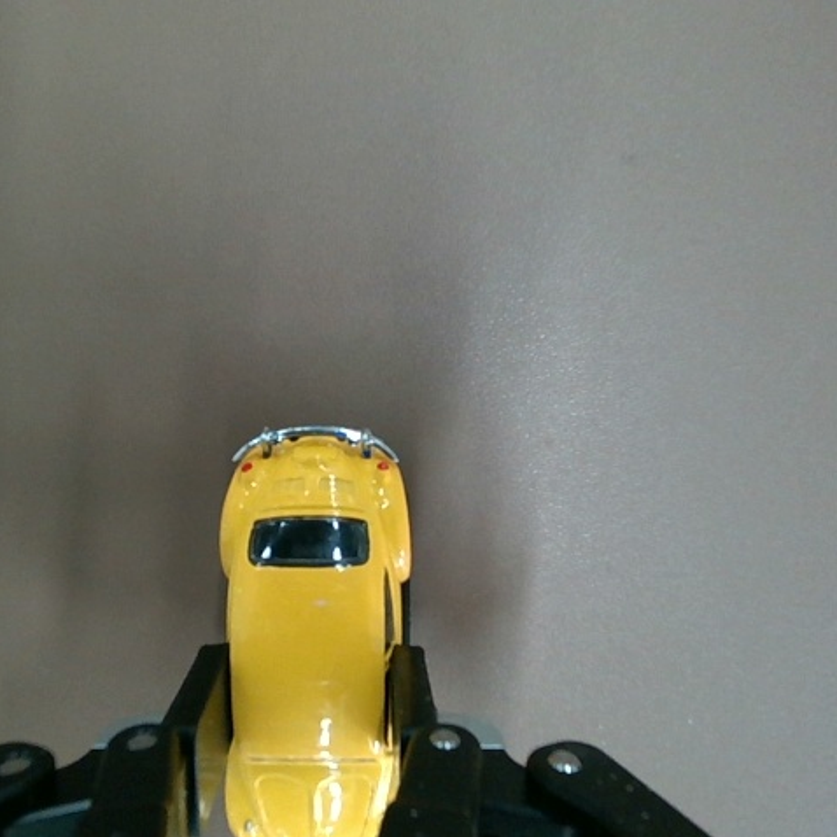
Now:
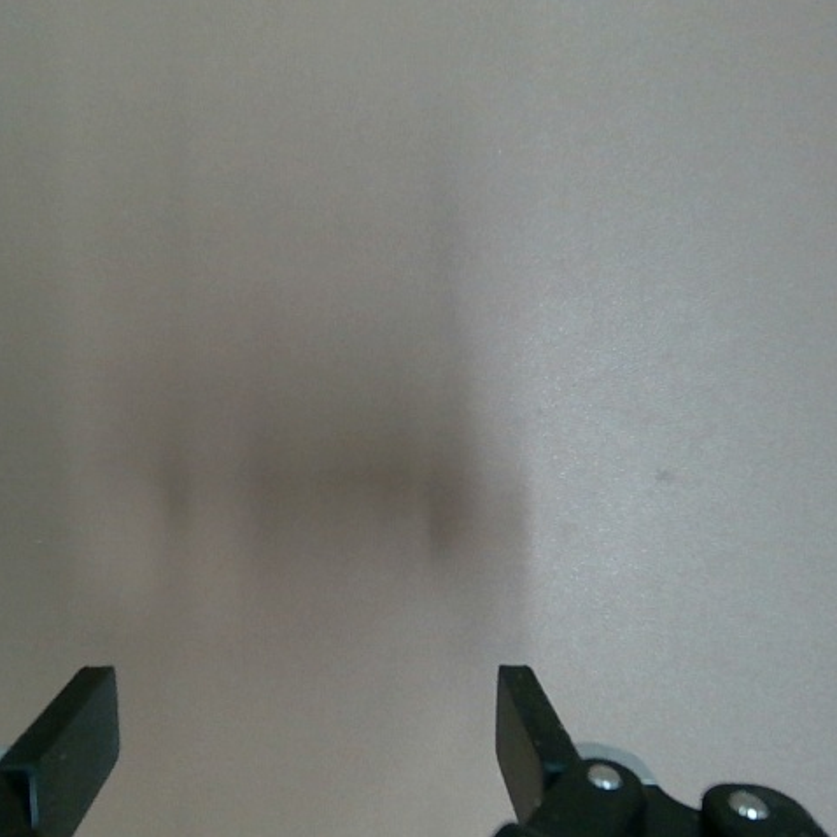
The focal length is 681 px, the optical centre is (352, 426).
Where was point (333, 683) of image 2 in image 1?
[175, 394]
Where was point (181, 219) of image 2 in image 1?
out of view
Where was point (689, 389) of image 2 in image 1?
[675, 25]
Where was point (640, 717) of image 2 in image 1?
[568, 457]
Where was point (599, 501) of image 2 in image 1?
[546, 167]
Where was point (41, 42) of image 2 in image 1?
out of view
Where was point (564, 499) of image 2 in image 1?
[502, 162]
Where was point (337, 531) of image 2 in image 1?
[200, 186]
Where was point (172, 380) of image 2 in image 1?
out of view
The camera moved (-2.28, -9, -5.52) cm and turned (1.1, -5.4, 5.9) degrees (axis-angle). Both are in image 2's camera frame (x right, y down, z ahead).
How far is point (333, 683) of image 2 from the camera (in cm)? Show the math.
In image 1: (175, 394)
Lens distortion: small
With the camera's turn undone = (175, 394) rotated by (-1.1, 5.4, -5.9) degrees = (240, 422)
Shift in y = 422 − 683 = -261 px
Pixels from centre = 422 − 426 = -4 px
Depth = (focal length × move down − pixels from centre × move ahead) / shift = (681 × (-9) − (-4) × (-5.52)) / (-261) = (-6129 − 22.08) / (-261) = -6151.08 / (-261) = 23.6 cm
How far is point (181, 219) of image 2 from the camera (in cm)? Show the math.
In image 1: out of view, so can't triangulate
Depth by eye ≈ 23.4 cm
